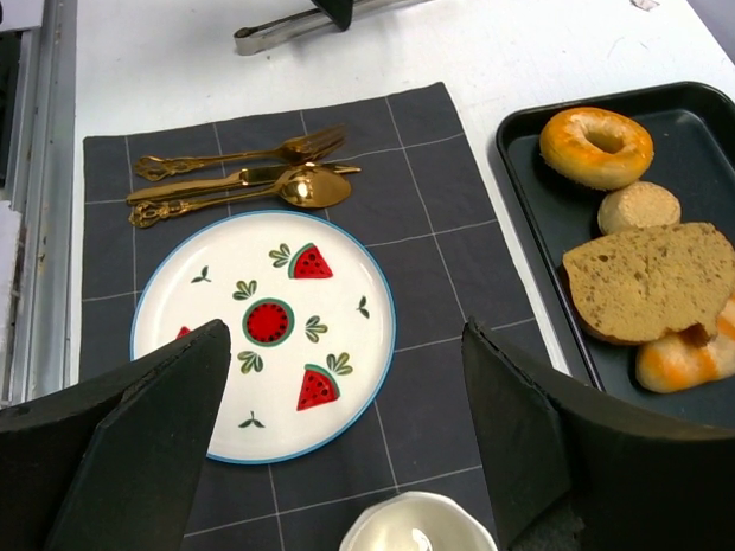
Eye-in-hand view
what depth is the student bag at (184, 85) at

I don't see the student bag anywhere in the frame.

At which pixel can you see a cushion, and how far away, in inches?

The camera can't see the cushion from here.

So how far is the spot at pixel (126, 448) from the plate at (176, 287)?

A string stretched from the spot at pixel (126, 448) to the plate at (176, 287) would measure 12.8 inches.

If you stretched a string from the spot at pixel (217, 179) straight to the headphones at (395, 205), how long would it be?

I can't tell, because I don't see any headphones.

